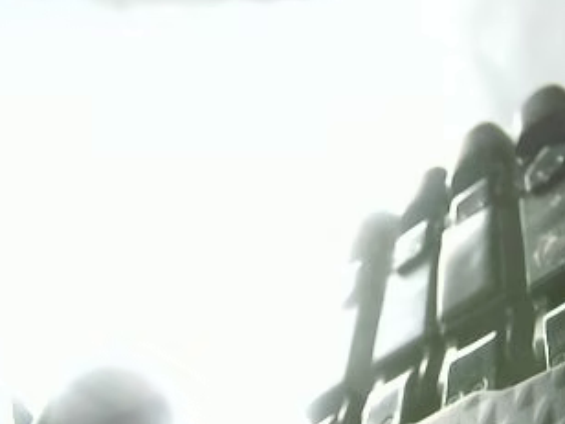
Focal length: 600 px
Operator: Need depth of point (107,13) from the camera. Report lengths in cm. Reply in plain English.
Robot: Roughly 39.7 centimetres from the viewpoint.
Operator: Compute the depth of point (347,4) in camera coordinates. Report lengths in cm. Reply in plain English.
Robot: I'd estimate 31.0 centimetres.
Operator: Of point (105,59) and point (553,63), is the latter farther from the camera?
Robot: No.
Operator: I want the one farther from the camera, point (164,35) or point (496,72). Reply in plain English.
Robot: That would be point (164,35).
